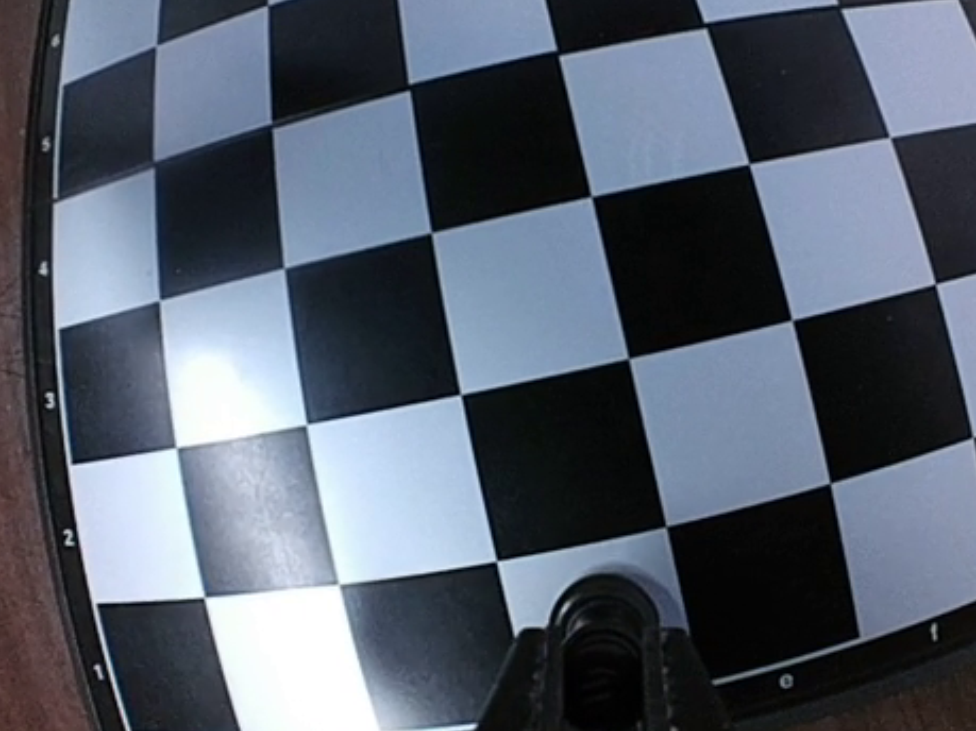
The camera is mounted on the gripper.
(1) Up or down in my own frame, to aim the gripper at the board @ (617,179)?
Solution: Up
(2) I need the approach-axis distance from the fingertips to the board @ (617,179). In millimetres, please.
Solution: Around 71 mm
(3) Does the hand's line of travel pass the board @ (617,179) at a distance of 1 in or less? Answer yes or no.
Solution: No
